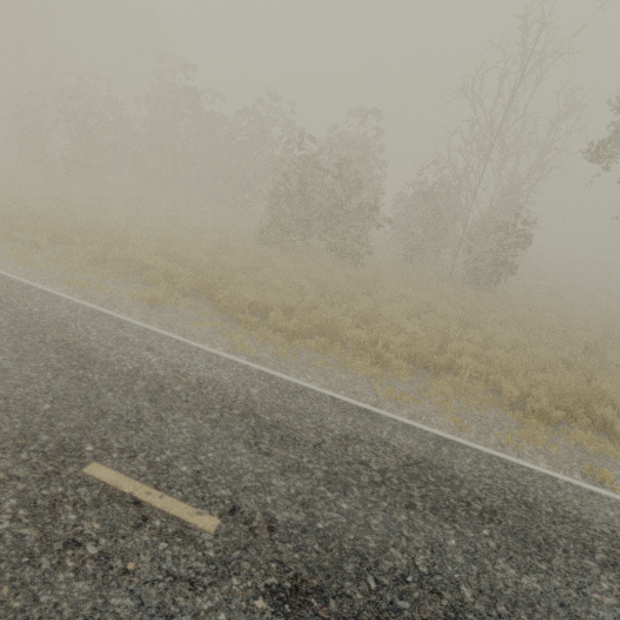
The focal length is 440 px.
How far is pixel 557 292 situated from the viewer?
23216mm

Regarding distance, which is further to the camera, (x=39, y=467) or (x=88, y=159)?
(x=88, y=159)

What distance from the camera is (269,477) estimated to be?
497 centimetres

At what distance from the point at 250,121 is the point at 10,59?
1800cm

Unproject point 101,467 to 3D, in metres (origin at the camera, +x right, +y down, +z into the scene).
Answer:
(-2.15, 1.63, 4.50)

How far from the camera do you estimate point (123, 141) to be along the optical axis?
1022 inches

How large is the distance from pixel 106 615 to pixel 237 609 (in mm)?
959

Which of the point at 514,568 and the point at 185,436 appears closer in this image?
the point at 514,568

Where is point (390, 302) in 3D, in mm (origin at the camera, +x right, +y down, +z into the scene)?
(2689, -243, 14749)

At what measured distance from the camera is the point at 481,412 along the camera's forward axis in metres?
8.53

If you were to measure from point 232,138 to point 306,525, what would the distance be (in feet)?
83.7

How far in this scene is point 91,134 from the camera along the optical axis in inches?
869

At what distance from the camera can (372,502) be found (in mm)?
4986

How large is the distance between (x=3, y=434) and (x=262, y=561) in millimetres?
3053

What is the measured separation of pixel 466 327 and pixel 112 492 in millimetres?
11026

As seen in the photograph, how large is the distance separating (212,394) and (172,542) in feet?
8.82

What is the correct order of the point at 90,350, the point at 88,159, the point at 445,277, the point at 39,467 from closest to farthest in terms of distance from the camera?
1. the point at 39,467
2. the point at 90,350
3. the point at 445,277
4. the point at 88,159

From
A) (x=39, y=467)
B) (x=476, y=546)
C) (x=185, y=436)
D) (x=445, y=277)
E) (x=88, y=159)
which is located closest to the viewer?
(x=39, y=467)

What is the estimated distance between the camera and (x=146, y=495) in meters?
4.29

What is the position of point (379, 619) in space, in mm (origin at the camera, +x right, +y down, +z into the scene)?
(577, 2570, 3632)

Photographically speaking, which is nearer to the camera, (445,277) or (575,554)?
(575,554)

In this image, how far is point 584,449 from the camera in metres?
8.05

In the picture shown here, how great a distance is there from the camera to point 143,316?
359 inches
